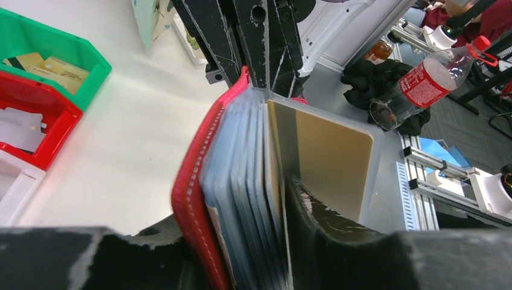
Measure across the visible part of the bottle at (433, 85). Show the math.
True size ≈ 9.9 cm
Edge pixels: (420, 63), (441, 97)
Apparent size = sqrt((441 - 420)^2 + (97 - 63)^2) = 40 px
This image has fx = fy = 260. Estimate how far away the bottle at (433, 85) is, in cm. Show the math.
Depth = focal length * true size / apparent size = 260 * 9.9 / 40 = 64.3 cm
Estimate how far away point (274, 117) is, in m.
0.132
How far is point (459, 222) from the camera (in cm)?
88.8
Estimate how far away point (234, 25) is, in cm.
15.7
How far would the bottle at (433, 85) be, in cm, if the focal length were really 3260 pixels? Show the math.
Depth = focal length * true size / apparent size = 3260 * 9.9 / 40 = 806.9 cm
